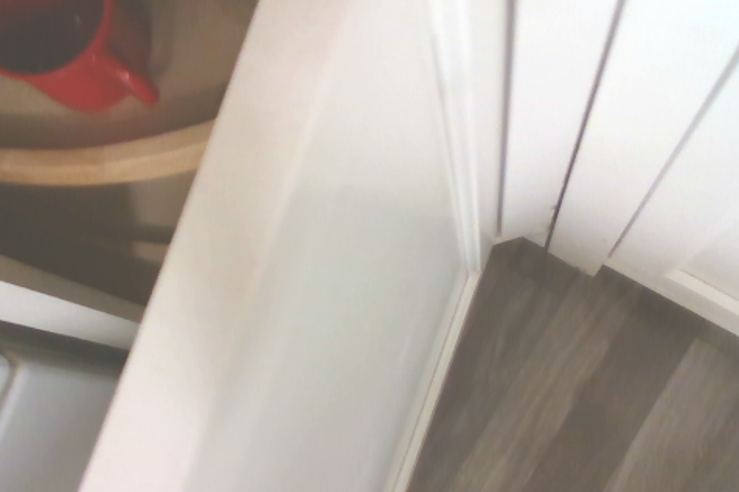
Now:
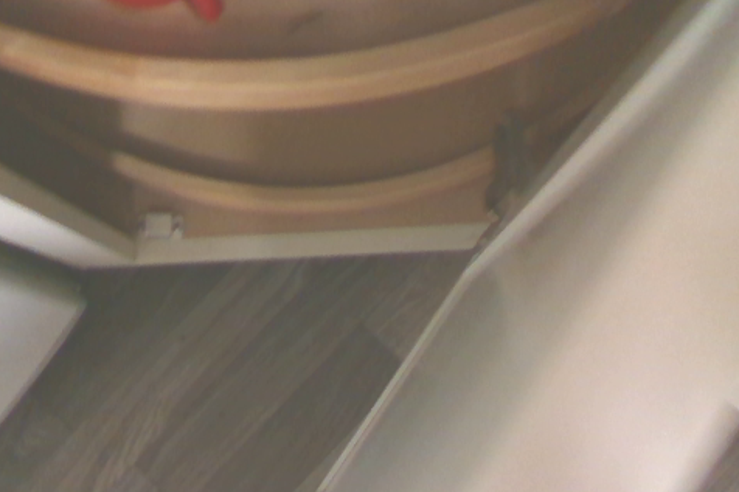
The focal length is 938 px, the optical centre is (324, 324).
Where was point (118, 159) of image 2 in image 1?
[138, 247]
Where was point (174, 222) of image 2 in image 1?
hidden
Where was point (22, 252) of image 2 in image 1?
[73, 345]
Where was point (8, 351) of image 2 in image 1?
[76, 431]
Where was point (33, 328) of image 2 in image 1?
[94, 407]
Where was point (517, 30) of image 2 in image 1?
hidden
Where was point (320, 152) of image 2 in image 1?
hidden
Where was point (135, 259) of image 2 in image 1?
hidden
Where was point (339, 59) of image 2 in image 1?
hidden
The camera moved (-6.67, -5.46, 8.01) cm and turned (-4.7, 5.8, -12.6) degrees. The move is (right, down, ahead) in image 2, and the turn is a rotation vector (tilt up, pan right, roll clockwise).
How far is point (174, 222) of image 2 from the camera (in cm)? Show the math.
In image 1: hidden, so can't triangulate
Depth ≈ 83.6 cm
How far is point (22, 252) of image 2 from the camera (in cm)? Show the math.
In image 1: (73, 345)
Lens distortion: small
With the camera's turn undone = (73, 345) rotated by (4.7, -5.8, 12.6) degrees = (-22, 200)
Parallax in y = 200 − 252 = -52 px
Pixels from centre = 200 − 324 = -124 px
Depth = (focal length × move down − pixels from centre × move ahead) / parallax = (938 × (-5.46) − (-124) × 8.01) / (-52) = (-5121.48 − (-993.24)) / (-52) = -4128.24 / (-52) = 79.4 cm
